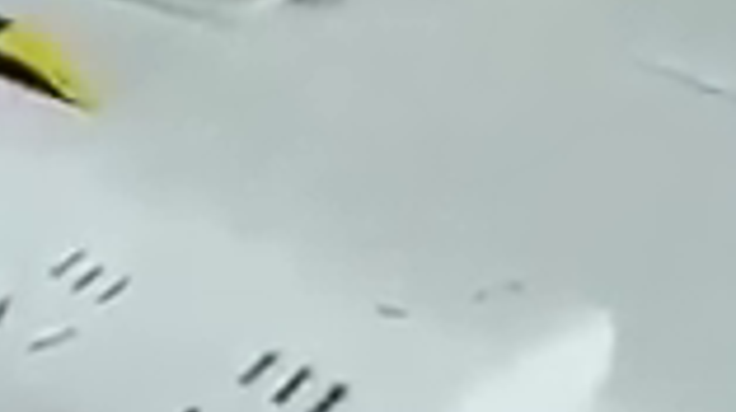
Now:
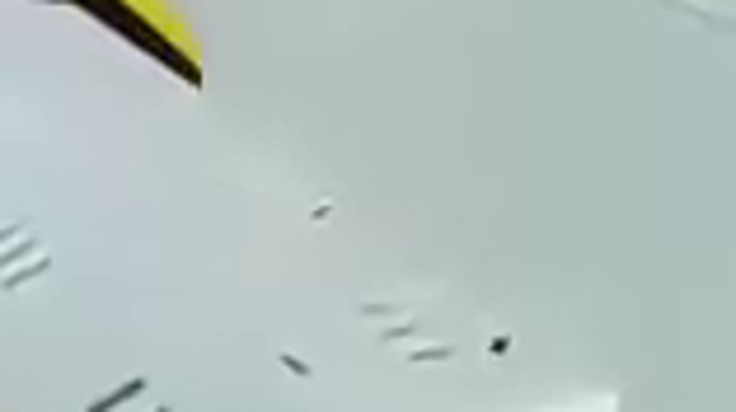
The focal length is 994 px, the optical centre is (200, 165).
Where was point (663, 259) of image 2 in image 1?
[709, 353]
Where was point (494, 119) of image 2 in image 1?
[535, 209]
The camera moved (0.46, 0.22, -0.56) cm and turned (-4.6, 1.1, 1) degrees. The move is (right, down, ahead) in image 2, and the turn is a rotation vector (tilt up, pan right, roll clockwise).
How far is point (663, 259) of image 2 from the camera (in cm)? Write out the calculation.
Same point in image 1: (709, 353)
Lens distortion: too large to triangulate
Depth ~ 20.3 cm
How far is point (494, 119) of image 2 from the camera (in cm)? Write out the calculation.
Same point in image 1: (535, 209)
Lens distortion: too large to triangulate
Depth ~ 26.9 cm
